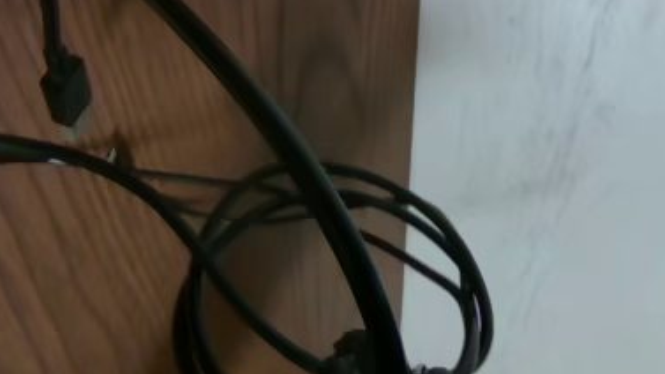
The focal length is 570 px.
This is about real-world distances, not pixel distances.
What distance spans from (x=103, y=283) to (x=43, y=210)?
70 mm

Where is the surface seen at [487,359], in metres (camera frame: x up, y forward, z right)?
(-0.199, 0.642, 0.180)

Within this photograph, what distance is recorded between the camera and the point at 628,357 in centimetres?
47.0

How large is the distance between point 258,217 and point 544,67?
8.83 inches

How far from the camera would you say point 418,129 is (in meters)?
0.517

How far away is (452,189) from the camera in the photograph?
52.8 cm

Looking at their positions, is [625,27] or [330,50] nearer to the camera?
[625,27]

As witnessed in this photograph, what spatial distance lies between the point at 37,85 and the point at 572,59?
0.998ft

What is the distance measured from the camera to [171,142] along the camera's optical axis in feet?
1.109

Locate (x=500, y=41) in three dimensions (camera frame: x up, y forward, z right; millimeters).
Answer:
(103, 399, 120)

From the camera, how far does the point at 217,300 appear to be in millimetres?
431

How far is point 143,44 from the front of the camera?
0.295 metres

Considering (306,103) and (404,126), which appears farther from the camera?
(404,126)

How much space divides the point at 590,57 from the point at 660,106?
5.3cm

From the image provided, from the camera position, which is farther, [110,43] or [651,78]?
[651,78]

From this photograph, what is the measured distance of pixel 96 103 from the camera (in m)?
0.293

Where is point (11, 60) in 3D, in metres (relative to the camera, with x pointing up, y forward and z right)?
(0.053, 0.257, -0.134)

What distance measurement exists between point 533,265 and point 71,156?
1.243 feet

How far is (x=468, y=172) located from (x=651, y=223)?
16.2cm

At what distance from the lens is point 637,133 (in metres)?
0.354

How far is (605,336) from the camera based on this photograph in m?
0.479

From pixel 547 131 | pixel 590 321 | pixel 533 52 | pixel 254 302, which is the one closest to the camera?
pixel 533 52

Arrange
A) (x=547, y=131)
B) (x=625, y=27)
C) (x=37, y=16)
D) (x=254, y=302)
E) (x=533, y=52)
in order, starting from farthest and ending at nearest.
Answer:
(x=254, y=302), (x=547, y=131), (x=533, y=52), (x=625, y=27), (x=37, y=16)
